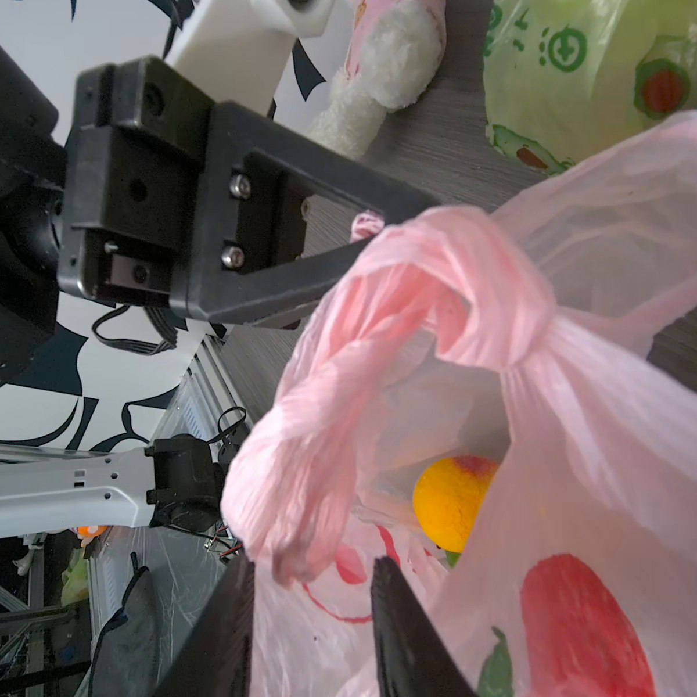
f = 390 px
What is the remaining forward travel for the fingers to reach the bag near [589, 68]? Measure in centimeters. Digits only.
12.7
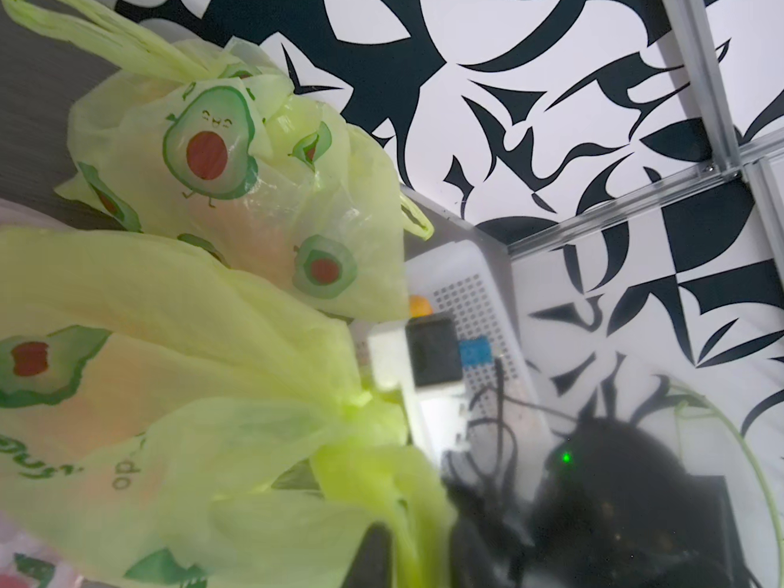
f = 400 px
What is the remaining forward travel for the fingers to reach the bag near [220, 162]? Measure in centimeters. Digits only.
19.2
